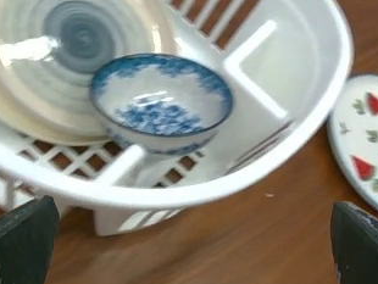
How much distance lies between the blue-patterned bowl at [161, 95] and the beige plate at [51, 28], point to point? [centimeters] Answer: 11.5 cm
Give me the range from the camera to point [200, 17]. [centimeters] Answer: 51.4 cm
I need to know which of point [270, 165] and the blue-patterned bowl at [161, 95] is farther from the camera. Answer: the blue-patterned bowl at [161, 95]
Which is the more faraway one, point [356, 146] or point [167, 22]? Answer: point [356, 146]
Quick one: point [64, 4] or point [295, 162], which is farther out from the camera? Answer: point [295, 162]
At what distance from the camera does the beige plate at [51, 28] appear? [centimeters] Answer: 43.4 cm
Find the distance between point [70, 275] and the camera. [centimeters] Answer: 39.7 cm
